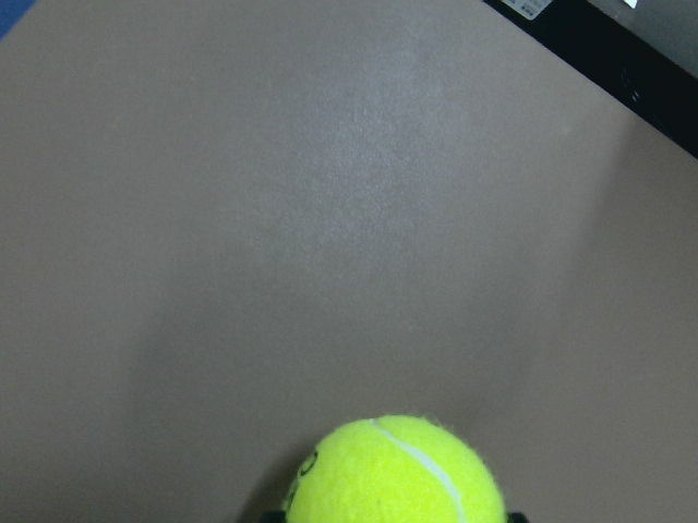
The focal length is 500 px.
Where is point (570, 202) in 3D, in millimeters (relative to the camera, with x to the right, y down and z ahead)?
(115, -30, 260)

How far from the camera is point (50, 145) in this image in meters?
0.201

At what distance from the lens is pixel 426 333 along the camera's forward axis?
228mm

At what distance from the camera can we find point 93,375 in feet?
0.626

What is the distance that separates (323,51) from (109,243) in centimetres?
13.0

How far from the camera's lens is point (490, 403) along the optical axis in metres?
0.230

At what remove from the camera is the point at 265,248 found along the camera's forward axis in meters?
0.216

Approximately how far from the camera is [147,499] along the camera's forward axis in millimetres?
188

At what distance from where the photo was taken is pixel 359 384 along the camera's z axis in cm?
21.6

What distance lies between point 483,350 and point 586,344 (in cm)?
5.6

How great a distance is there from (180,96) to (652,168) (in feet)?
0.814

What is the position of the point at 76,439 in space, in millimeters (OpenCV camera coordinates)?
(-101, 67, 186)

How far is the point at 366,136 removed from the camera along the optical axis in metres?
0.237

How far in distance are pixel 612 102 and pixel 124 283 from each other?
265mm

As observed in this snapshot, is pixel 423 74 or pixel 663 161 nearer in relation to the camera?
pixel 423 74

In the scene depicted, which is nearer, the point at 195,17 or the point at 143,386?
the point at 143,386

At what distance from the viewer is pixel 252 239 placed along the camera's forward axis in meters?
0.215

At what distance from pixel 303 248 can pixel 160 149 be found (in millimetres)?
73

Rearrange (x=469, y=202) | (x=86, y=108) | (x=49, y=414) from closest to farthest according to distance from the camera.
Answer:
(x=49, y=414), (x=86, y=108), (x=469, y=202)

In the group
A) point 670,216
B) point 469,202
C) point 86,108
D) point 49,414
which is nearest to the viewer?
point 49,414

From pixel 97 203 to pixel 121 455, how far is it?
0.099 m

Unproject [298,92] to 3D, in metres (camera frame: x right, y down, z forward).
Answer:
(-0.023, -0.077, 0.232)

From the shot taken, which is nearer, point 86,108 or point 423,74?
point 86,108
